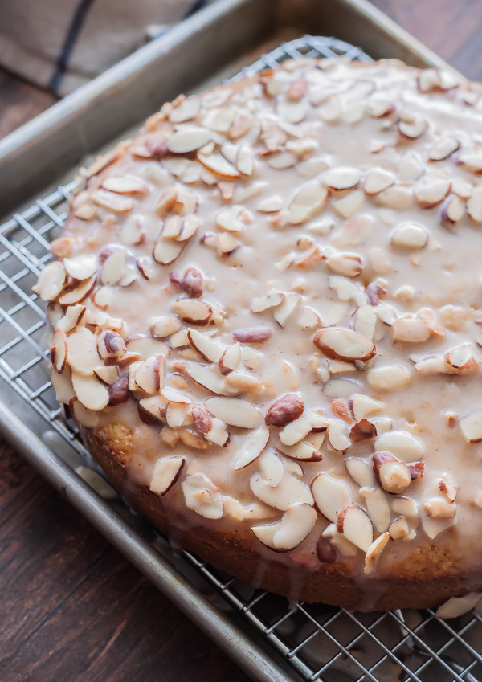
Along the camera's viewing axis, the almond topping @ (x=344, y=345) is 0.344m out.
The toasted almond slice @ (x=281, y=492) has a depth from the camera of 0.324m.
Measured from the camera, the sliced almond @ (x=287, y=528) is 0.320m away.
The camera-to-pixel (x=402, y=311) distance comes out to 0.356m.
